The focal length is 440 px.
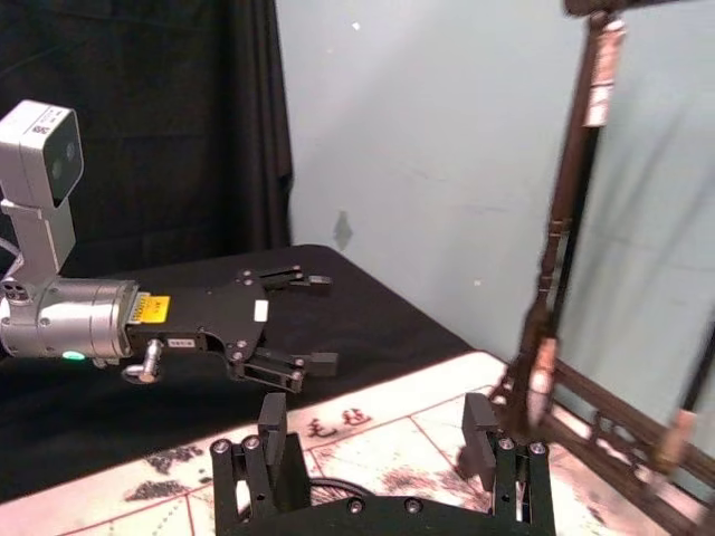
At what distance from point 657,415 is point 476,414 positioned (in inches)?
12.05

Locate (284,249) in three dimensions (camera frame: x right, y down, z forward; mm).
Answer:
(-130, -34, 773)

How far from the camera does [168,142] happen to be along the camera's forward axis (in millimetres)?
796

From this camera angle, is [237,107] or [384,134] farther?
[237,107]

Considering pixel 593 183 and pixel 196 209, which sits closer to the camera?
pixel 593 183

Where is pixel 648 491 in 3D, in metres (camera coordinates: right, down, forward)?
(0.173, 0.133, 0.259)

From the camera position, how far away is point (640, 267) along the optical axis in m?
0.35

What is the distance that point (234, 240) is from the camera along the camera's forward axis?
3.058 ft

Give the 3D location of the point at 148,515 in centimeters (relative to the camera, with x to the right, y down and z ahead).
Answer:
(-14.8, 17.4, 30.6)

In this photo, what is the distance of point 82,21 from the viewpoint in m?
0.67

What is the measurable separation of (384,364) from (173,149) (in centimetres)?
59.0

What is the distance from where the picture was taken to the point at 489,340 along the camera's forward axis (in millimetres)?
509

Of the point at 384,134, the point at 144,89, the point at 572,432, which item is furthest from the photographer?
the point at 144,89

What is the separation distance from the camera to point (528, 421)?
334 millimetres

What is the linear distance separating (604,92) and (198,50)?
751 millimetres

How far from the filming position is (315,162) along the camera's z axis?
80.3 cm

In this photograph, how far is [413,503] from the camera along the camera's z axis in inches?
4.07

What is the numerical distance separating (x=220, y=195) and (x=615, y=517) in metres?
0.81

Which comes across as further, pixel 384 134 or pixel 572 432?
pixel 384 134

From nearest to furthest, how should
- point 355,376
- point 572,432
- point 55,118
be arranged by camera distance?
point 55,118, point 572,432, point 355,376

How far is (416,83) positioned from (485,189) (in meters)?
0.17

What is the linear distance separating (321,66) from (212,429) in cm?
59.1

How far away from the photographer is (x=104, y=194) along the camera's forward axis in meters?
0.76
